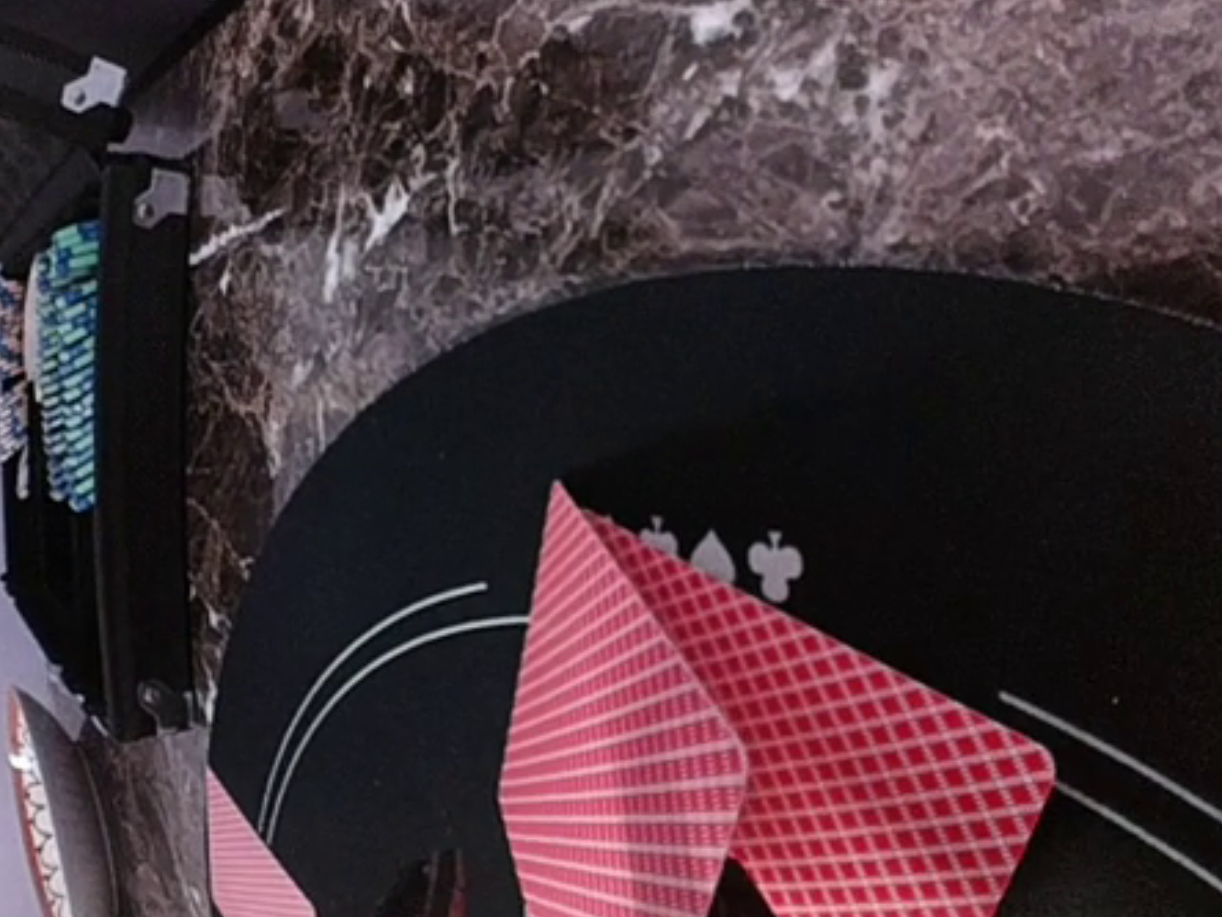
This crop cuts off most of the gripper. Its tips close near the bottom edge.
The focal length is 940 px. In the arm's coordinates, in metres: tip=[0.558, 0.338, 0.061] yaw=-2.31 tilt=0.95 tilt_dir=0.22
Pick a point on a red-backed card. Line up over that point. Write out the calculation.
Red-backed card: pixel (884, 805)
Where the gripper would land: (642, 871)
Gap right in the picture: about 0.019 m
Gap up in the picture: about 0.007 m
Picture right, in the arm's axes = (cos(yaw), sin(yaw)) = (cos(-2.31), sin(-2.31)) = (-0.674, -0.739)
Picture up, in the arm's axes = (-sin(yaw), cos(yaw)) = (0.739, -0.674)
Move = gap right * picture right + gap up * picture up = 0.019 * (-0.674, -0.739) + 0.007 * (0.739, -0.674) = (-0.008, -0.019) m
New position = tip + move = (0.558, 0.338) + (-0.008, -0.019) = (0.550, 0.319) m
Distance to move = sqrt((-0.008)^2 + (-0.019)^2) = 0.021 m
Lined up to begin with (within 0.02 m)? 0.021 >= 0.02, so no
